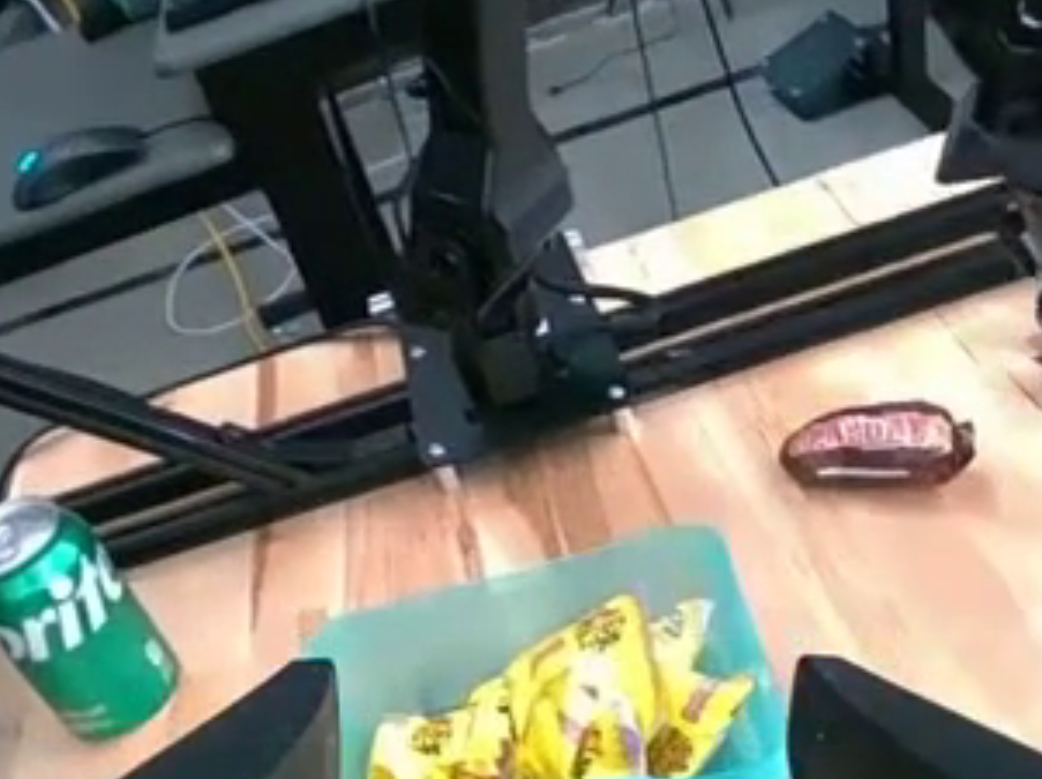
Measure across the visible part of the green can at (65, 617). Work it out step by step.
Physical size ≈ 6.2 cm
Opposite edges: (9, 656), (123, 578)
Apparent size = √((123 − 9)² + (656 − 578)²) = 138 px
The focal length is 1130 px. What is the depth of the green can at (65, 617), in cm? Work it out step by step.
Depth = focal length × physical size ÷ apparent size = 1130 × 6.2 ÷ 138 = 50.8 cm
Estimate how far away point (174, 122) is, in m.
1.032
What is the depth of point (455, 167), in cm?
54.1
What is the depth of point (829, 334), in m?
0.647
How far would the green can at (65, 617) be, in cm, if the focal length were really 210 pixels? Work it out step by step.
Depth = focal length × physical size ÷ apparent size = 210 × 6.2 ÷ 138 = 9.4 cm
